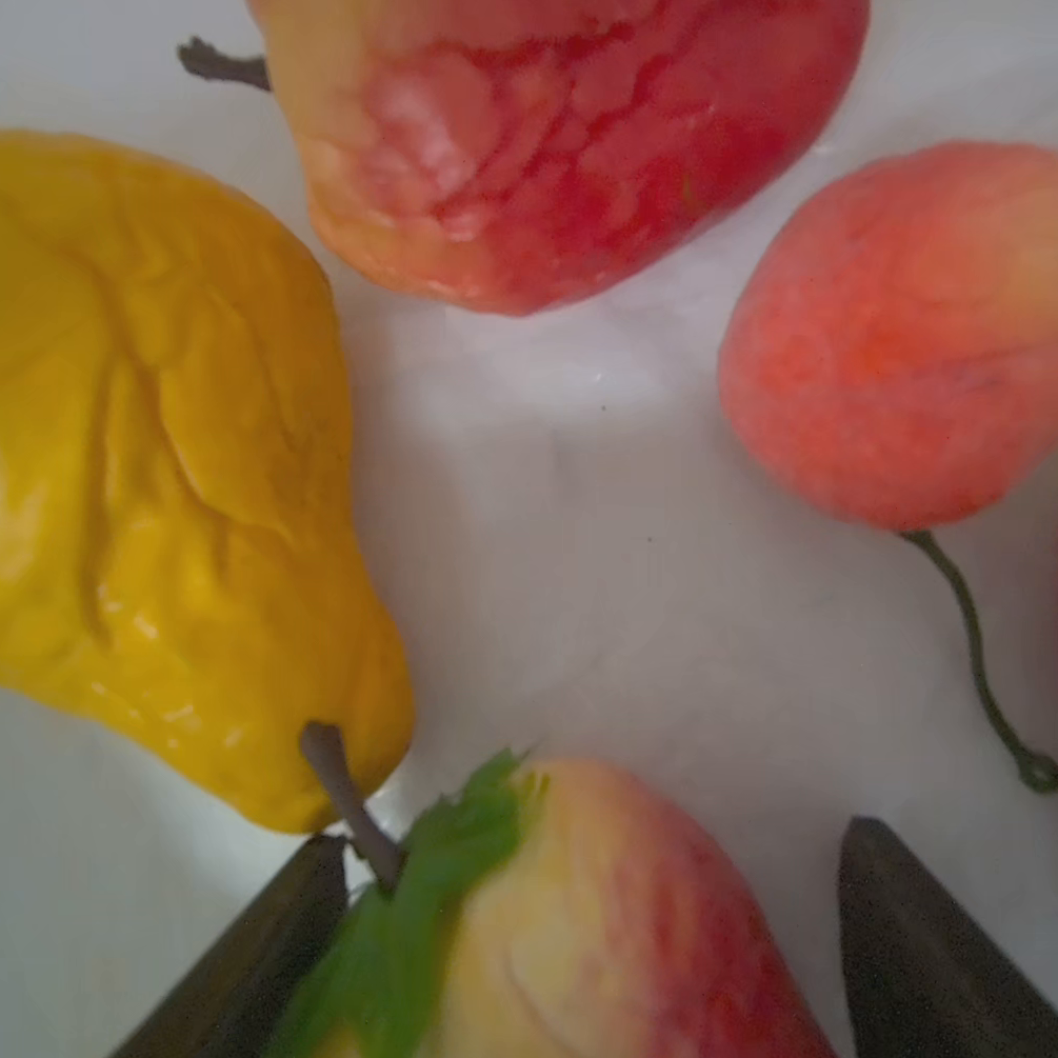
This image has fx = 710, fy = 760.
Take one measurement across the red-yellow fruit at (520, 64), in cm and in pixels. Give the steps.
Real span ~ 7.4 cm
Opposite edges: (265, 64), (859, 64)
Span in the image = 859 - 265 = 594 px
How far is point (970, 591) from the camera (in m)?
0.101
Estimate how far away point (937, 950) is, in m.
0.067
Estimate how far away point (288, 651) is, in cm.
8.2
